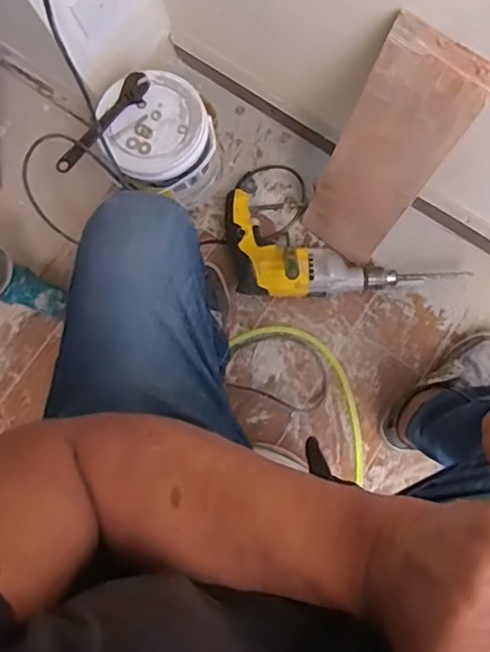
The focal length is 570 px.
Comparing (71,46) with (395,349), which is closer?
(71,46)

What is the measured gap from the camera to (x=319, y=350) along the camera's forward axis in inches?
39.75

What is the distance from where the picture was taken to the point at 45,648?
23.4cm

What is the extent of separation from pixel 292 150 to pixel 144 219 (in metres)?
0.569

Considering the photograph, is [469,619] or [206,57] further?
[206,57]

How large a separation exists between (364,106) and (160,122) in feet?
1.055

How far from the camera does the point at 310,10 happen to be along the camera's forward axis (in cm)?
70.6

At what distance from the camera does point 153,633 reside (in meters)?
0.282

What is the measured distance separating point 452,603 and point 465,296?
0.826m

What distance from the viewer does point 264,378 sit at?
1.020 metres

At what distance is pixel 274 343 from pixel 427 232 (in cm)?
33.3

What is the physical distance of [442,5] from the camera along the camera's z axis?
0.542 metres

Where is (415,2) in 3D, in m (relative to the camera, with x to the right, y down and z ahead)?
(0.183, -0.349, 0.558)

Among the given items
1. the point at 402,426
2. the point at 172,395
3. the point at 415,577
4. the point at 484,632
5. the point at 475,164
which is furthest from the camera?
the point at 402,426

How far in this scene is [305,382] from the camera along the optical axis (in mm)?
1008

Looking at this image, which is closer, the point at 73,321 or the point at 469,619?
the point at 469,619

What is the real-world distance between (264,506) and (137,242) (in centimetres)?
31.6

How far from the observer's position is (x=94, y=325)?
544mm

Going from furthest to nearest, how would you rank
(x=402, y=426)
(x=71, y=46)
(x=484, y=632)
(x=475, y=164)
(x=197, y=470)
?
(x=402, y=426), (x=71, y=46), (x=475, y=164), (x=197, y=470), (x=484, y=632)

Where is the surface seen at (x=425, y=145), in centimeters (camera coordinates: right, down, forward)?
(23.7, -23.8, 70.5)

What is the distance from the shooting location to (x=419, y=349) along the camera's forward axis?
99.5cm

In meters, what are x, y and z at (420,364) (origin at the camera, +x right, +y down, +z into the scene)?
(0.310, 0.062, 0.991)

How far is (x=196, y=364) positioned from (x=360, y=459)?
0.528 metres
